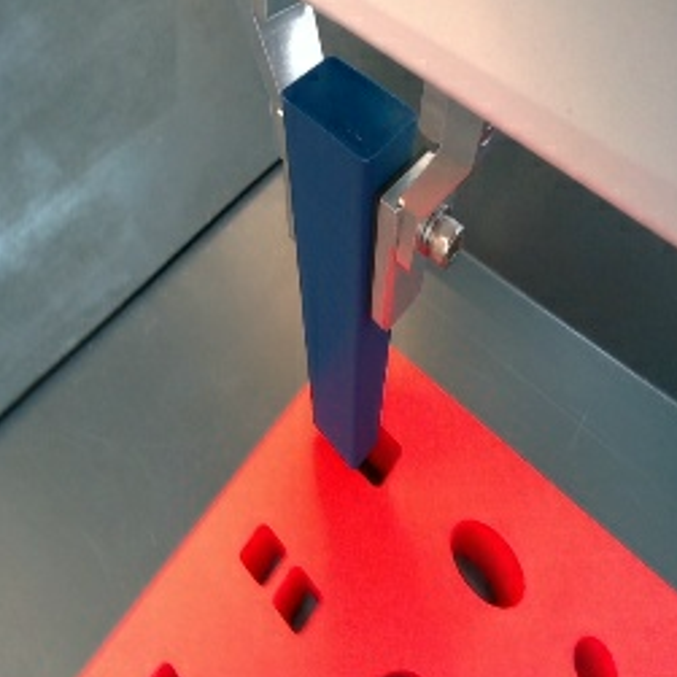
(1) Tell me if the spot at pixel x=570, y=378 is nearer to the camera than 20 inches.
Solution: yes
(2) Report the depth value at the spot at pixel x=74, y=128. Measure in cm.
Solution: Around 33.6 centimeters.
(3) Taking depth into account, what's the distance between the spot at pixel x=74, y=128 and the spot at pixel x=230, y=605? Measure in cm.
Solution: Roughly 30.9 centimeters in a straight line.
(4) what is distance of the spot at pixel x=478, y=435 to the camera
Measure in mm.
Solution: Close to 238 millimeters.
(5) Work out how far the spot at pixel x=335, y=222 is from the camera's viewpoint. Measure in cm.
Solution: Its depth is about 12.8 centimeters.
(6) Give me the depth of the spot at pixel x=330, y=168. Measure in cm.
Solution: About 11.9 centimeters.
